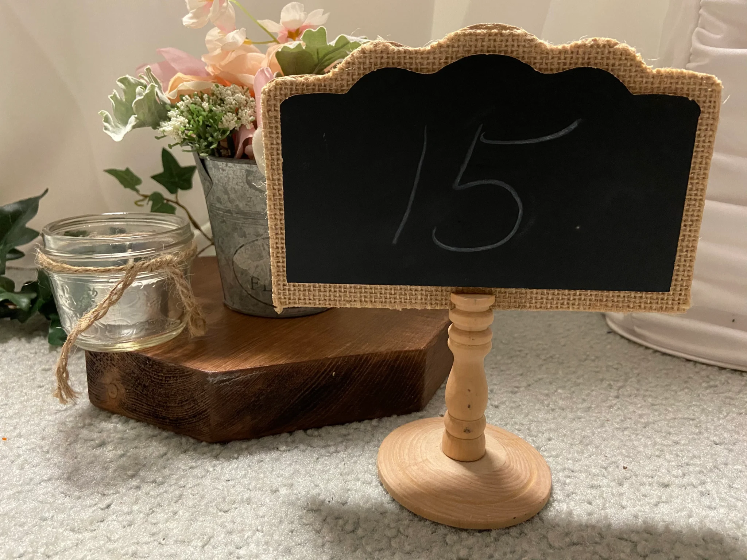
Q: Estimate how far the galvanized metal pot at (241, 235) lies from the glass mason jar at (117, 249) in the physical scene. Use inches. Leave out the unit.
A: 2.8
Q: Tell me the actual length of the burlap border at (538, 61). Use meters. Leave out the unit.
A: 0.190
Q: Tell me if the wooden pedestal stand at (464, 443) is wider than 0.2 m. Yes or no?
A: no
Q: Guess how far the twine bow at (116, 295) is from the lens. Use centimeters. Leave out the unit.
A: 43.5
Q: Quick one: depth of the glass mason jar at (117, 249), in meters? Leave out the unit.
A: 0.473
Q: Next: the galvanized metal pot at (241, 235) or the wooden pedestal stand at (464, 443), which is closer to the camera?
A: wooden pedestal stand
